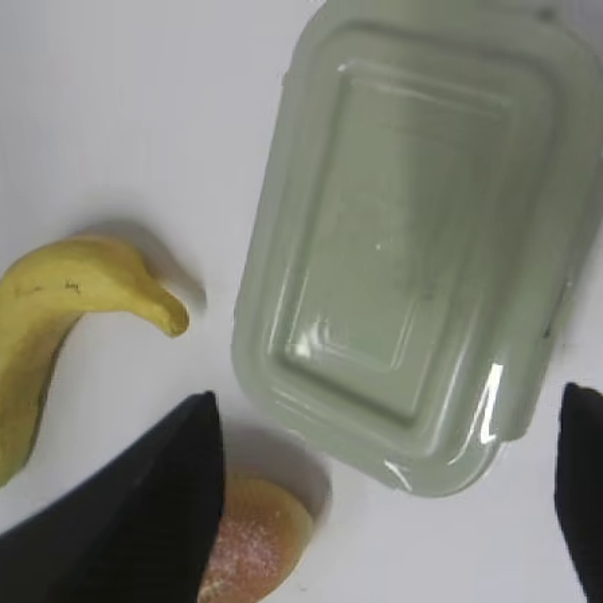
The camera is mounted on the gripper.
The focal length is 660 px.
how much sideways and how much vertical for the gripper to target the green-lidded lunch box located at (442, 173)
a) right by 1.7 cm, down by 2.9 cm
b) right by 1.7 cm, up by 2.9 cm
b
How far to the side of the end effector does the banana located at (85, 274) lie?
a) left by 12.9 cm
b) right by 12.9 cm
a
Work out how far the banana located at (85, 274) is from the camera's viewpoint.
a) 28.9 cm
b) 50.8 cm
a
